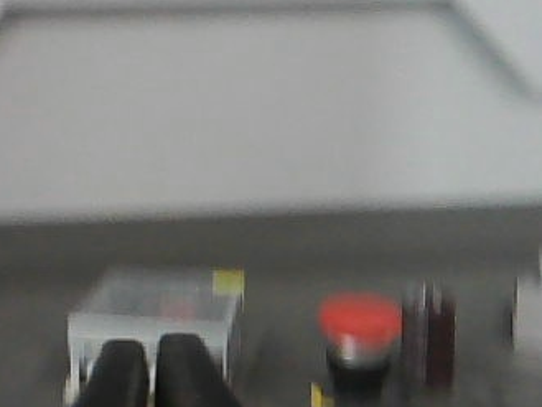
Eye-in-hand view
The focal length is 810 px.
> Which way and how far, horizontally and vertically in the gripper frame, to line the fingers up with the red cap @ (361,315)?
Right 10 centimeters, down 13 centimeters.
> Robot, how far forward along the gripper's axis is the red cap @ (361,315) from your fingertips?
23 centimeters.
